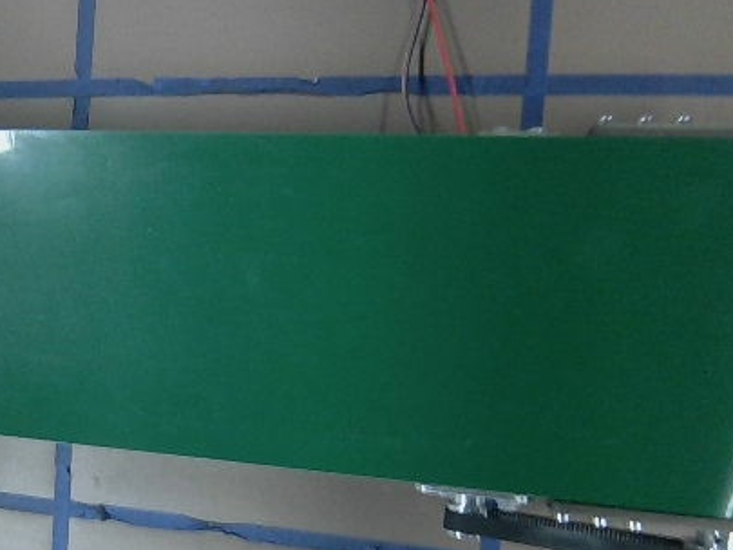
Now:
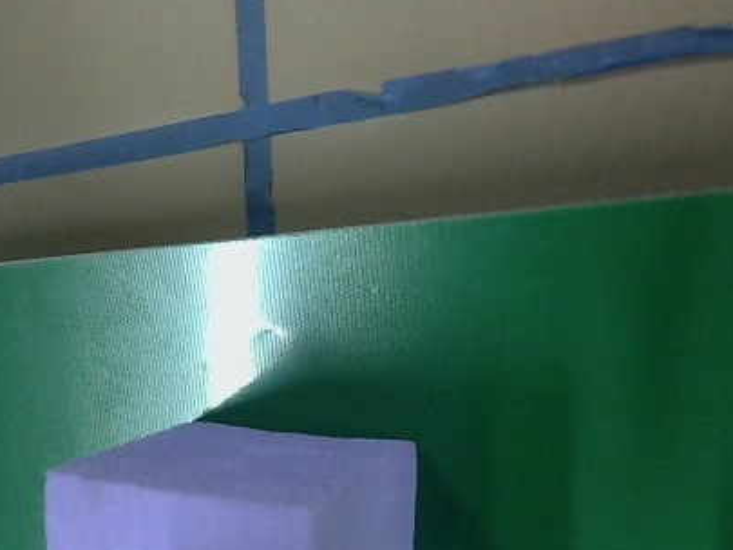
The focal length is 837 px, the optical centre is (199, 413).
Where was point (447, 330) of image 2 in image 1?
[166, 182]
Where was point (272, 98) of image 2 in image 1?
[93, 76]
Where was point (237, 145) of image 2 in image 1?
[70, 99]
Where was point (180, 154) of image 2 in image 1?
[34, 99]
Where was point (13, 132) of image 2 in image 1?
out of view
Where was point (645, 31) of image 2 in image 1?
[277, 75]
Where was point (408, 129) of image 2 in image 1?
[164, 105]
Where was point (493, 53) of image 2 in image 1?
[209, 73]
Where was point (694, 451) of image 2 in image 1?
[258, 240]
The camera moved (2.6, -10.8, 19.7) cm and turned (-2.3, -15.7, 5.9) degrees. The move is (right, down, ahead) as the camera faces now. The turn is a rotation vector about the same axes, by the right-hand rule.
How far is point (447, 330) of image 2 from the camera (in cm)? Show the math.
Same point in image 1: (166, 182)
Lens distortion: small
With the camera's turn undone = (166, 182) rotated by (2.3, 15.7, -5.9) degrees = (373, 132)
Shift in y = 132 - 330 = -198 px
Pixels from centre = 132 - 413 = -281 px
Depth = (focal length * move down - pixels from centre * move ahead) / shift = (837 * (-10.8) - (-281) * 19.7) / (-198) = (-9039.6 - (-5535.7)) / (-198) = -3503.9 / (-198) = 17.7 cm
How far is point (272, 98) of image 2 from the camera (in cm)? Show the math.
Same point in image 1: (93, 76)
Lens distortion: small
With the camera's turn undone = (93, 76) rotated by (2.3, 15.7, -5.9) degrees = (287, 38)
Shift in y = 38 - 98 = -60 px
Pixels from centre = 38 - 413 = -375 px
Depth = (focal length * move down - pixels from centre * move ahead) / shift = (837 * (-10.8) - (-375) * 19.7) / (-60) = (-9039.6 - (-7387.5)) / (-60) = -1652.1 / (-60) = 27.5 cm
